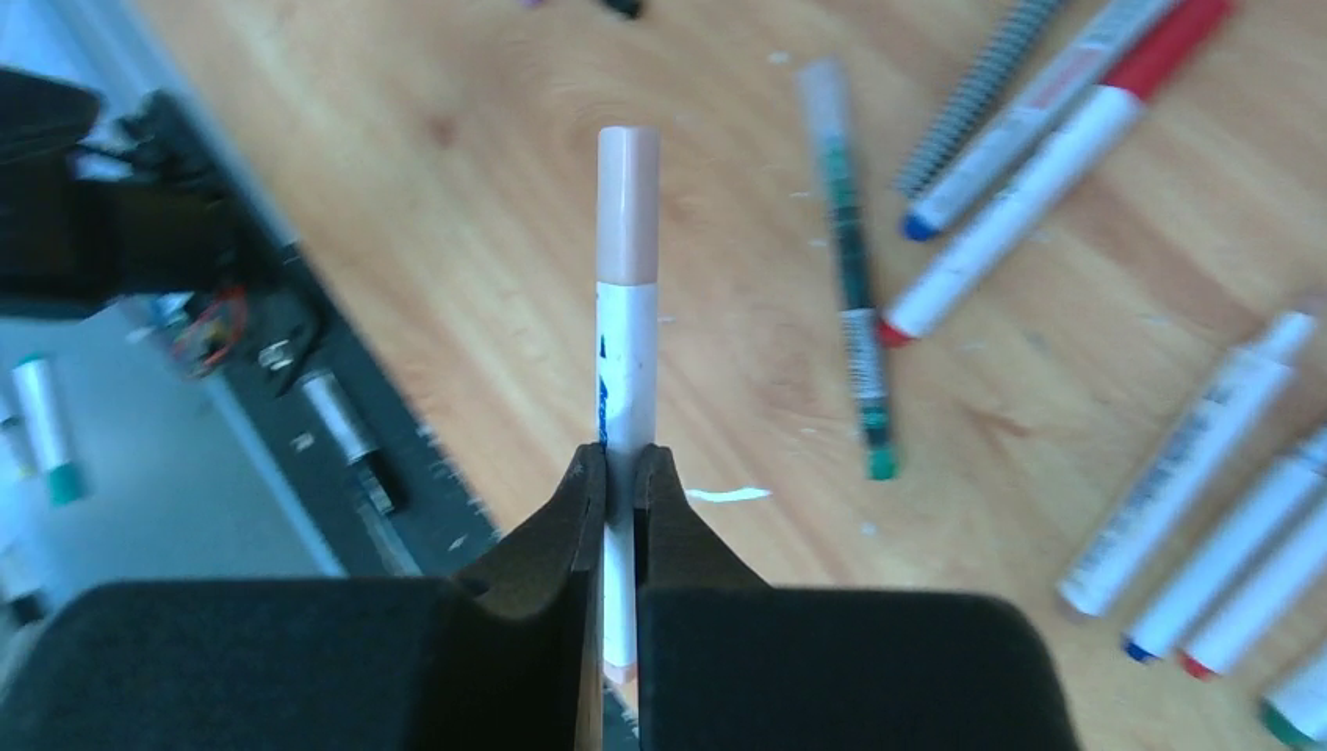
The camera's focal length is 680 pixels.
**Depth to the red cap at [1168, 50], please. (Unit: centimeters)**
17.6 cm.

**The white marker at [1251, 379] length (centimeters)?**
10.6 cm.

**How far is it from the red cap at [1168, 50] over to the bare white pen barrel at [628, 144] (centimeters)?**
15.5 cm.

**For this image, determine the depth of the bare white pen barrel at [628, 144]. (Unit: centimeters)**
12.7 cm.

